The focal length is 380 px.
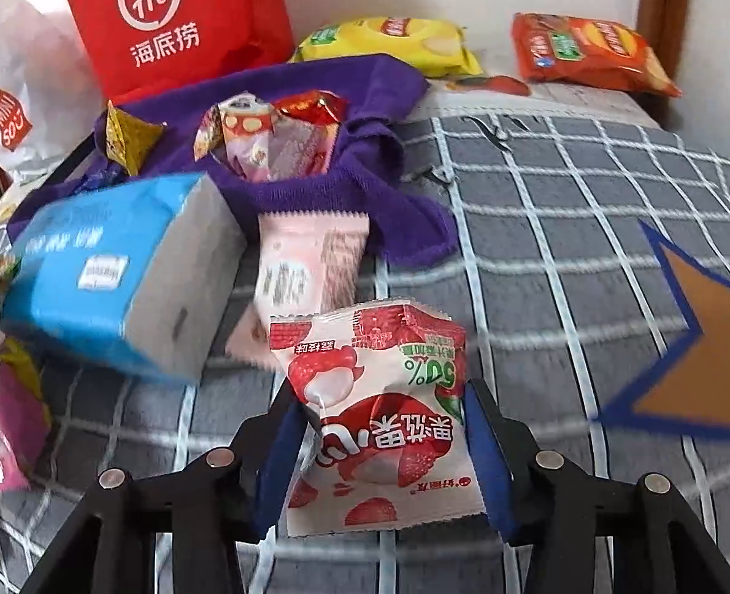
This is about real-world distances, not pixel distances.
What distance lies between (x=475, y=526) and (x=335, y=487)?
0.166 ft

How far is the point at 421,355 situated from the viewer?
103 mm

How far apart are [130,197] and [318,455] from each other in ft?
0.461

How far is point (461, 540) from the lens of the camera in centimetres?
10.3

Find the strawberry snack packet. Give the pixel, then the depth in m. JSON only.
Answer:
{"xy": [378, 413], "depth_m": 0.095}

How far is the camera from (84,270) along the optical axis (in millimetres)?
125

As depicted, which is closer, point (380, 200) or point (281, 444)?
point (281, 444)

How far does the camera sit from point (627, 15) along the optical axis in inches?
11.97

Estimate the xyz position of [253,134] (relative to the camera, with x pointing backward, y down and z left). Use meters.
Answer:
(-0.187, -0.088, 0.062)

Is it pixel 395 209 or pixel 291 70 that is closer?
pixel 395 209

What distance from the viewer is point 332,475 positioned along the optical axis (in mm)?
96

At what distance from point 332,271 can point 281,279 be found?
2.2cm

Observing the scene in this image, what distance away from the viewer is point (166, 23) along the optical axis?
0.272 metres

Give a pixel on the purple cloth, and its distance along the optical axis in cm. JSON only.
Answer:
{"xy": [378, 81], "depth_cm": 25.3}

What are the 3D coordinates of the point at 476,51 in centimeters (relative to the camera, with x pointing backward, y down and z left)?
(-37.7, -29.9, -13.2)

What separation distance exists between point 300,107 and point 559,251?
0.201 m

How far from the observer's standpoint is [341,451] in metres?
0.095

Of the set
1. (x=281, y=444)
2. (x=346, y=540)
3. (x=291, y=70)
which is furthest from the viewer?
(x=291, y=70)

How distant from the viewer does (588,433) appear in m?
0.115
